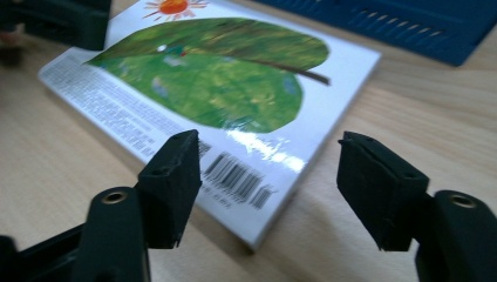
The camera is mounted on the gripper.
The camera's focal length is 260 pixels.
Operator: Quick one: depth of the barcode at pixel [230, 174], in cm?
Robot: 10.6 cm
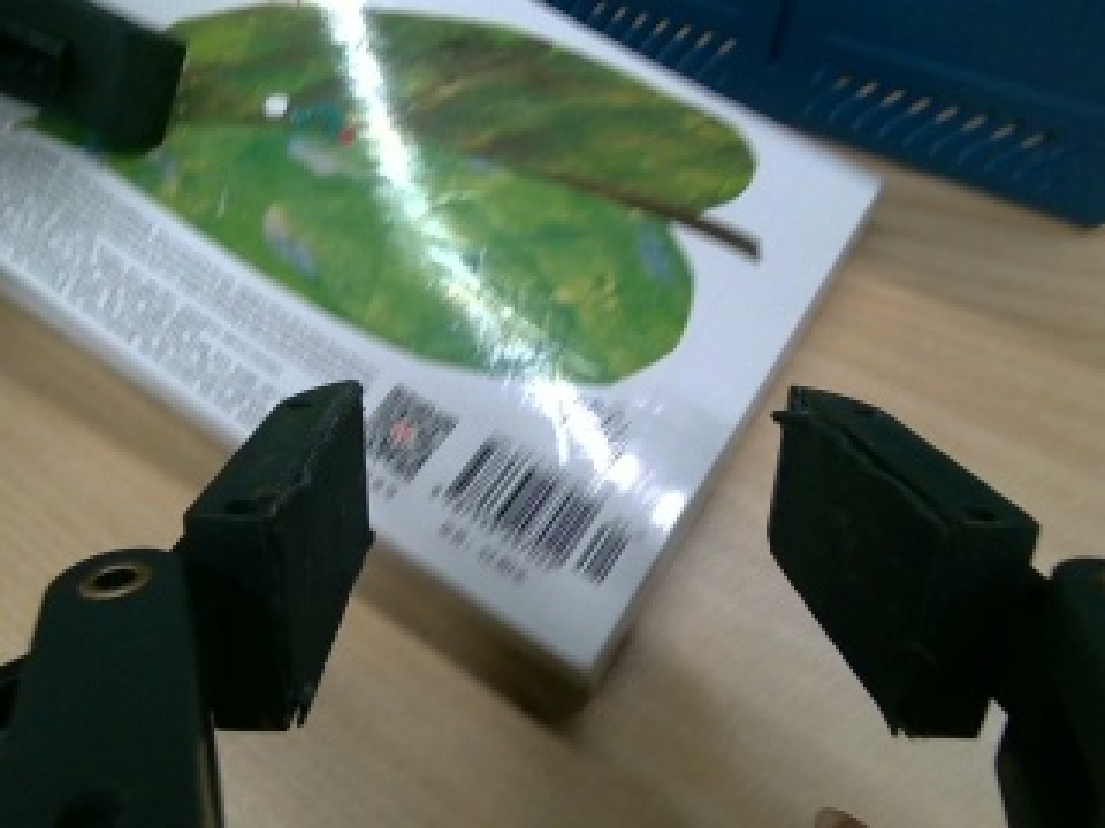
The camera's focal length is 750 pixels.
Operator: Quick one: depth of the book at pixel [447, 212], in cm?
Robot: 15.5 cm
